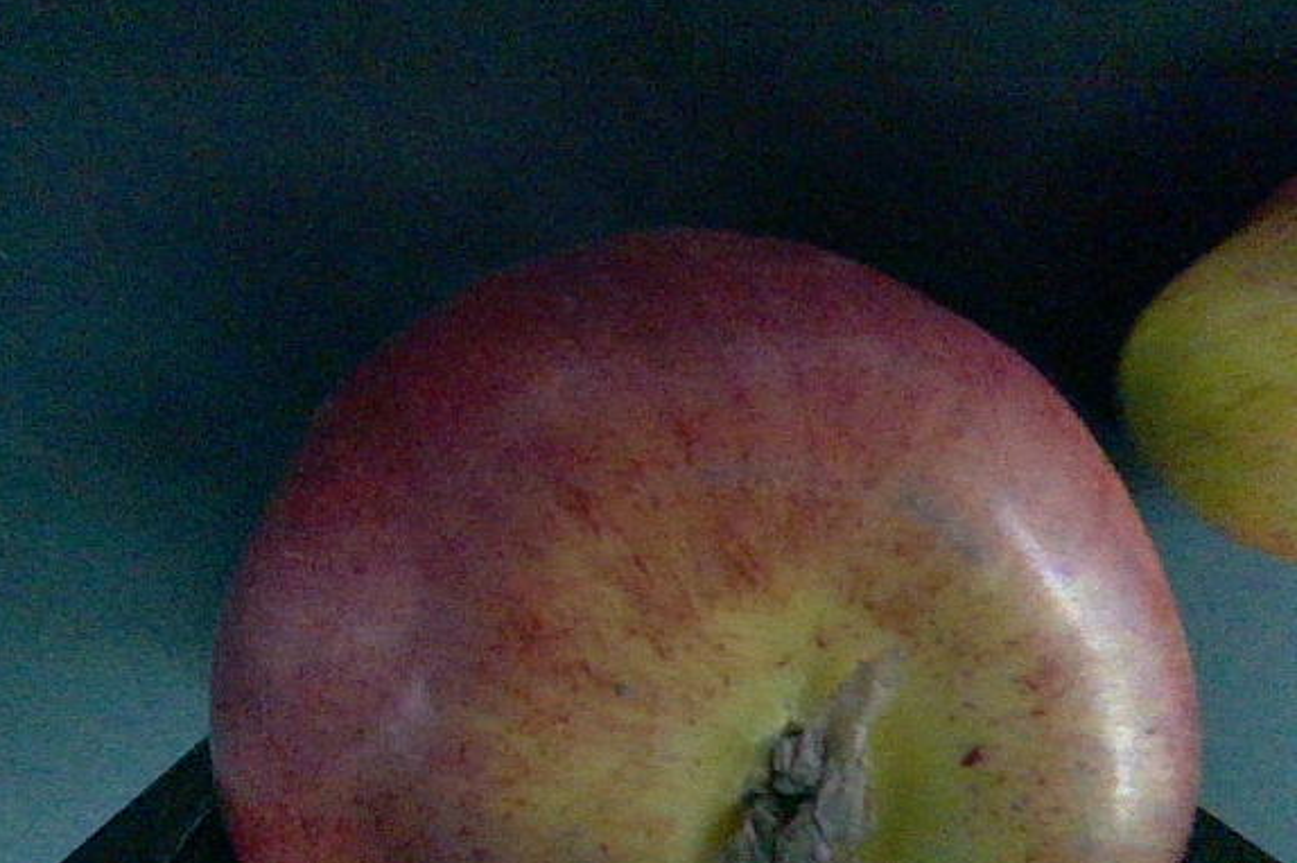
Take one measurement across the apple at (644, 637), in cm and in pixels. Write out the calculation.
True size ≈ 6.9 cm
Edge pixels: (220, 637), (1182, 637)
Size in pixels = 1182 - 220 = 962 px
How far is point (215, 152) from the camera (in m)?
0.114
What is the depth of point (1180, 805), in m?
0.061
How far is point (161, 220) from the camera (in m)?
0.114
